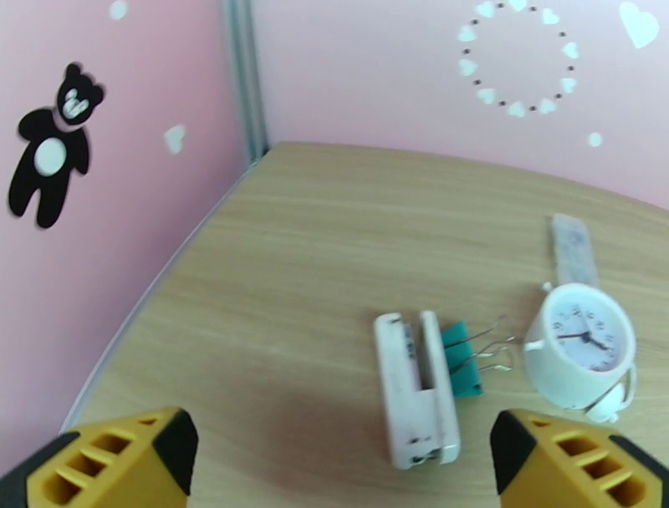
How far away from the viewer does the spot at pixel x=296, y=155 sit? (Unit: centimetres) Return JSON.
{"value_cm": 46.9}
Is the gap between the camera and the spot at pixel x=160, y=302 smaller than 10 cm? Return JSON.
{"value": false}
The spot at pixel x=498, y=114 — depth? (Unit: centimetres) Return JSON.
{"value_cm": 40.4}
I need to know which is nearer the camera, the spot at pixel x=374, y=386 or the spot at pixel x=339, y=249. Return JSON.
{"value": "spot at pixel x=374, y=386"}
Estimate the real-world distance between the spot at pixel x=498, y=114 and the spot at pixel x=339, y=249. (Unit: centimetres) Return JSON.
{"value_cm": 29.4}
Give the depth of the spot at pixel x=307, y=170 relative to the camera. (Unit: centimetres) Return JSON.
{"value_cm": 43.7}
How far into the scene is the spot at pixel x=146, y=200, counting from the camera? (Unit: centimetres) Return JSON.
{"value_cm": 35.0}
